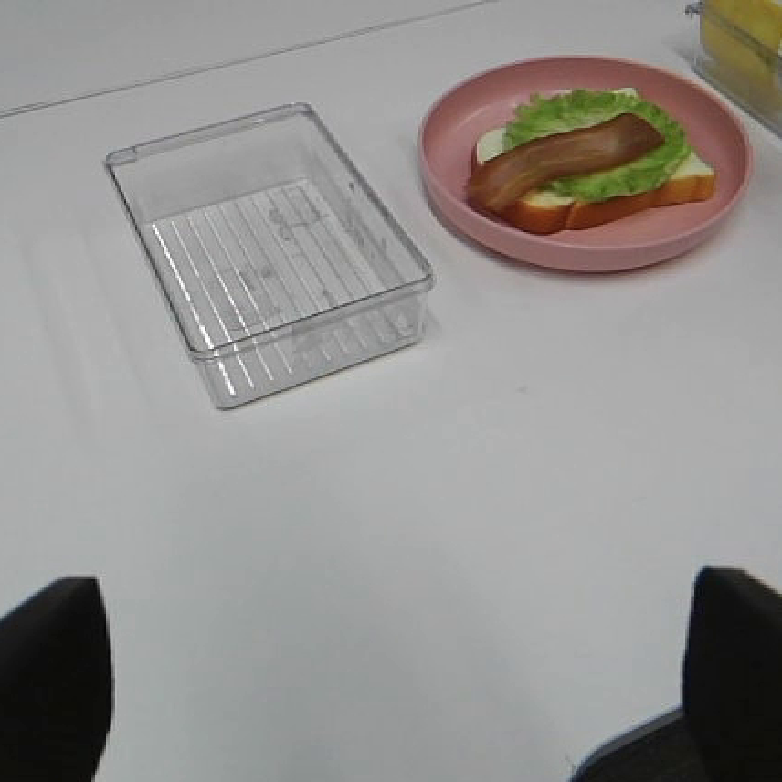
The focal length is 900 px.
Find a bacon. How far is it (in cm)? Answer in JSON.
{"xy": [600, 147], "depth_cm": 55.8}
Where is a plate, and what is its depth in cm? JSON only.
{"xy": [651, 236], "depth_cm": 55.0}
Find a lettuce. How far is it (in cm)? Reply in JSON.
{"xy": [578, 108], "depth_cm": 60.6}
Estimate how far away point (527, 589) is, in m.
0.402
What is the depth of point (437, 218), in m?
0.579
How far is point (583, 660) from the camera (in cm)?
38.0
